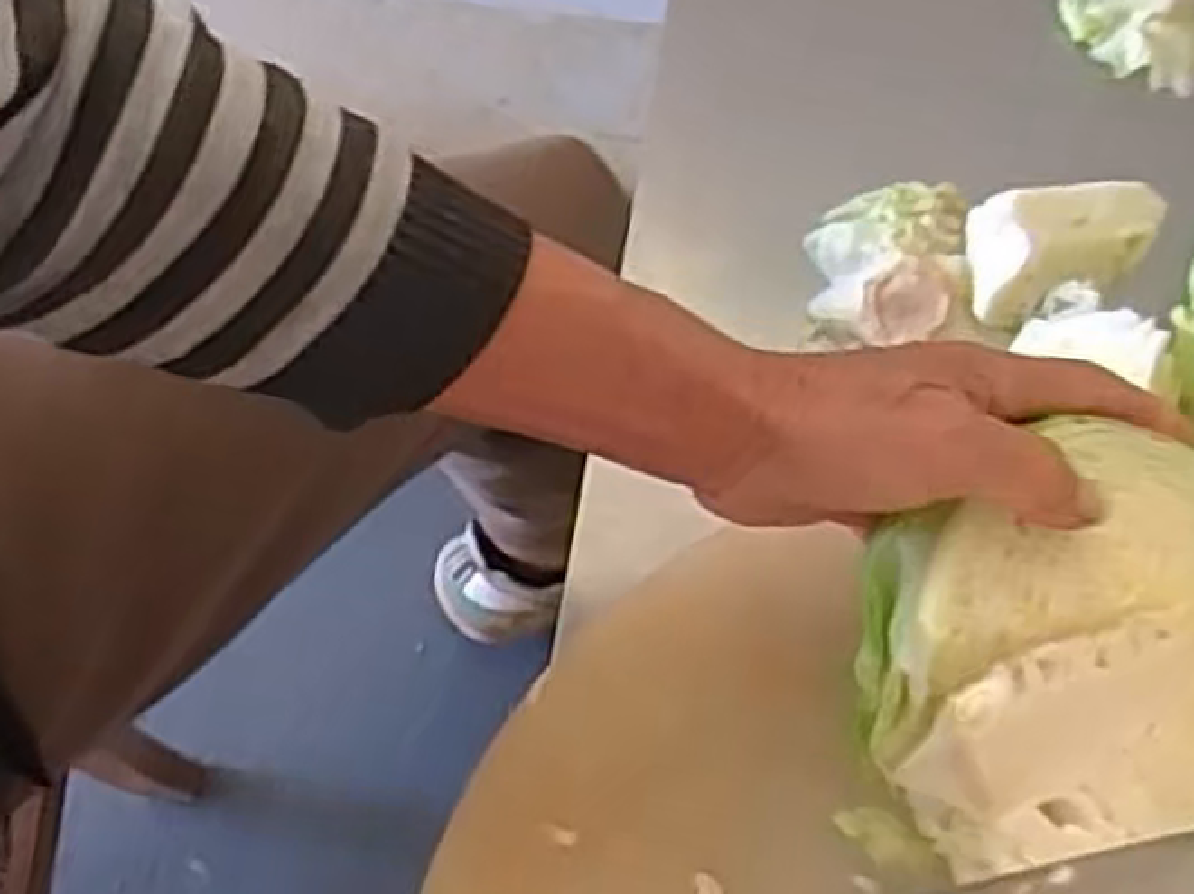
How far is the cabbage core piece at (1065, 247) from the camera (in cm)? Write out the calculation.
Edge pixels: (964, 231), (1158, 231)
True size ≈ 7.4 cm
Size in pixels = 1158 - 964 = 194 px
Focal length ≈ 1390 px
Depth = focal length · true size / size in pixels = 1390 · 7.4 / 194 = 53.0 cm
